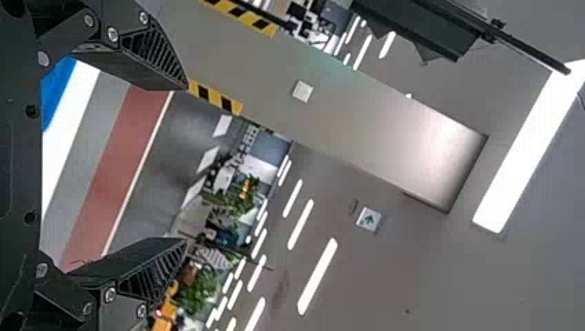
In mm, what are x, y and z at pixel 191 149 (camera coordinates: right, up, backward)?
(-1787, 260, -5237)

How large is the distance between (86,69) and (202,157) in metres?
6.422

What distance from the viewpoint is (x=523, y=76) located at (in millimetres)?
2353

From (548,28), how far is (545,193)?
58.03 inches

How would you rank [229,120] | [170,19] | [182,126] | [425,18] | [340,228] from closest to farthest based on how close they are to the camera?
[425,18] → [170,19] → [182,126] → [340,228] → [229,120]

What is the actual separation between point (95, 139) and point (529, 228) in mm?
2834

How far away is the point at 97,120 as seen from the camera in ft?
6.374

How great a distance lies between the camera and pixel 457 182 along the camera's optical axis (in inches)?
96.20

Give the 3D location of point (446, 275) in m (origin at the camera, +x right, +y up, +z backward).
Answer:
(1.146, -0.829, -2.213)

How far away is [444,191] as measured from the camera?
2.442 m

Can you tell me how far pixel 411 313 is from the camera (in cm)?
239.4

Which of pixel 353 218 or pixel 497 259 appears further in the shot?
pixel 353 218

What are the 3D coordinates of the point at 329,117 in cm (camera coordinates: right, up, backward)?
(27.8, 35.9, -230.2)

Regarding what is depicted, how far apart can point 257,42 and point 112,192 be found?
6.444 feet

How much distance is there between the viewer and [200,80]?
219.5cm

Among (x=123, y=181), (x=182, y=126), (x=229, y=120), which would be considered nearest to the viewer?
(x=123, y=181)

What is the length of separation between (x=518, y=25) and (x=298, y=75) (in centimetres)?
215.6

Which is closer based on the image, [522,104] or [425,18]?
[425,18]

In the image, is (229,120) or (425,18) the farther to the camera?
(229,120)

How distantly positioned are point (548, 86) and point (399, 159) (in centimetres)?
110.4

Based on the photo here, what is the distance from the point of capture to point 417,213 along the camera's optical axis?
291.5cm

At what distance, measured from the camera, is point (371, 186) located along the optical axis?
420.7cm

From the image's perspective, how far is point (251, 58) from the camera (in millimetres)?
2209
